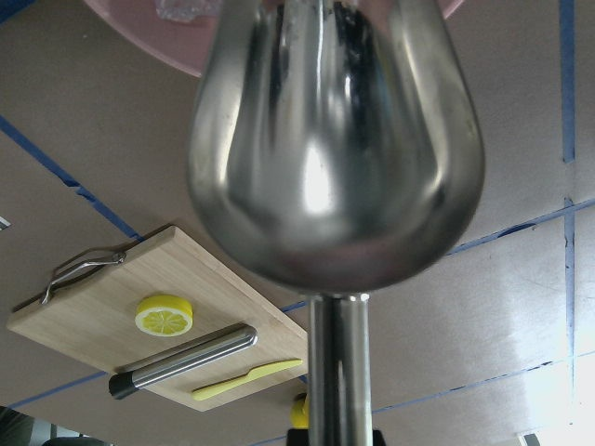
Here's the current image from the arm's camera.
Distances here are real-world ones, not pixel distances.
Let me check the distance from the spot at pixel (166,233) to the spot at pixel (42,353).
about 28.6 centimeters

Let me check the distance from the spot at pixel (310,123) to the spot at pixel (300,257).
about 2.9 centimeters

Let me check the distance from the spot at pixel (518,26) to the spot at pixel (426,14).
about 25.5 centimeters

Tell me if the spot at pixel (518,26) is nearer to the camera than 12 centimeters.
no

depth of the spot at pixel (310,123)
about 8.7 centimeters

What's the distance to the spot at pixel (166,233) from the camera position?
about 40.4 centimeters

